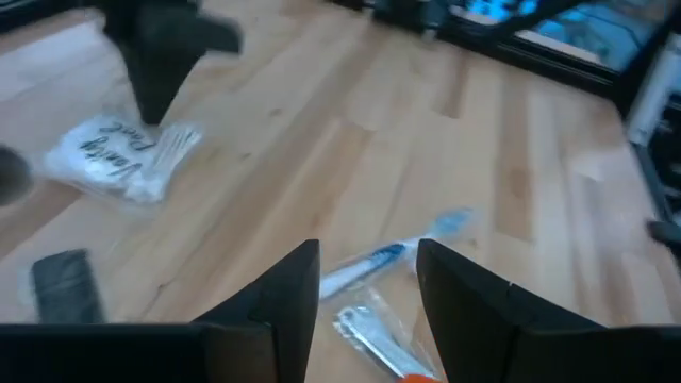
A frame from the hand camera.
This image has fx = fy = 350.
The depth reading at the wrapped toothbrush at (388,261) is 26.8 centimeters.
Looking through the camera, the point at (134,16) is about 23.7 centimeters away.
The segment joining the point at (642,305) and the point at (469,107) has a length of 27.9 centimeters.
